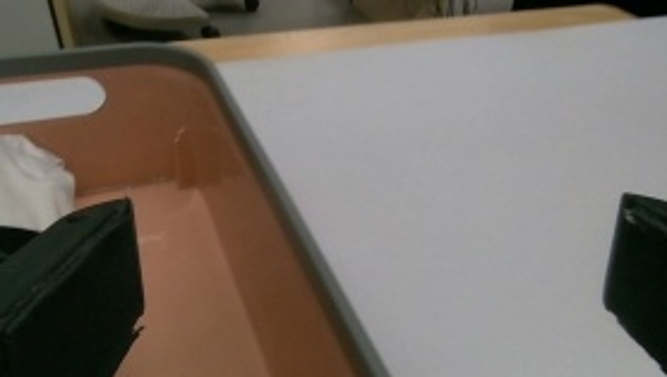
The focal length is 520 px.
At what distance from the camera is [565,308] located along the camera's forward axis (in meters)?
0.28

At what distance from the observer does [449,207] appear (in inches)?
13.21

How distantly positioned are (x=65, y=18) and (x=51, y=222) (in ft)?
4.36

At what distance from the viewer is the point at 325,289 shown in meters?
0.16

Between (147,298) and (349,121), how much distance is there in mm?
210

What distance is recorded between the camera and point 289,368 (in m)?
0.20

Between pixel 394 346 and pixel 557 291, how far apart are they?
0.336 ft

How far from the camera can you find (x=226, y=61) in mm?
501

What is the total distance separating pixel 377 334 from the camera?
25.5 centimetres

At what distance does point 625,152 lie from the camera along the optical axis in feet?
1.33

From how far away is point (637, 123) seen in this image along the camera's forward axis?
444 mm

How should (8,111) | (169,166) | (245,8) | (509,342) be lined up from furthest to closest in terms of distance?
(245,8)
(8,111)
(169,166)
(509,342)

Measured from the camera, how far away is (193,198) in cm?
31.0

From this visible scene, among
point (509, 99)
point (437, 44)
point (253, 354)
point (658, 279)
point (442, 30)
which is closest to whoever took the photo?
point (658, 279)

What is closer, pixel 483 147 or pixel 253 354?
pixel 253 354

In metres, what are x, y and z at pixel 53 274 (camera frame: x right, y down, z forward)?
(-0.037, 0.011, 0.067)

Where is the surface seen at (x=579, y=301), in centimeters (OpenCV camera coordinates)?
(13.3, 6.1, 28.5)

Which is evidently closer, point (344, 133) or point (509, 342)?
point (509, 342)

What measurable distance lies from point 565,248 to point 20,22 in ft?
4.61

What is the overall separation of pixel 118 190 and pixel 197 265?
0.08m

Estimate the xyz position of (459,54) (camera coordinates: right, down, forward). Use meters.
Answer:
(0.124, -0.133, 0.518)

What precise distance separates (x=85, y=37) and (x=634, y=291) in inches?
78.75

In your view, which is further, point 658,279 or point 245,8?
point 245,8
